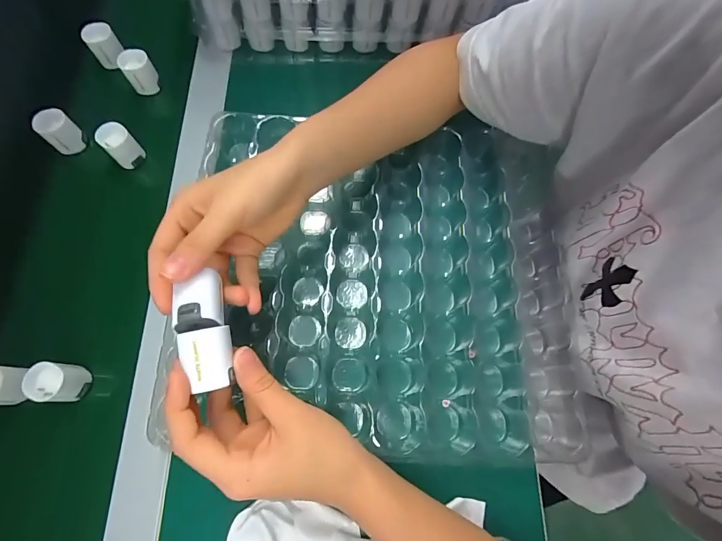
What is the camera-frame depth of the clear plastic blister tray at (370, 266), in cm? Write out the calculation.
Opposite edges: (226, 313), (566, 313)
Real size across the line of sight ~ 30.7 cm
Size in pixels = 566 - 226 = 340 px
Focal length ~ 380 px
Depth = focal length * real size / size in pixels = 380 * 30.7 / 340 = 34.3 cm
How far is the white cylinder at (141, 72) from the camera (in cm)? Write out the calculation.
Opposite edges: (126, 49), (152, 95)
Real size across the line of sight ~ 5.9 cm
Size in pixels = sqrt((152 - 126)**2 + (95 - 49)**2) = 53 px
Depth = focal length * real size / size in pixels = 380 * 5.9 / 53 = 42.3 cm
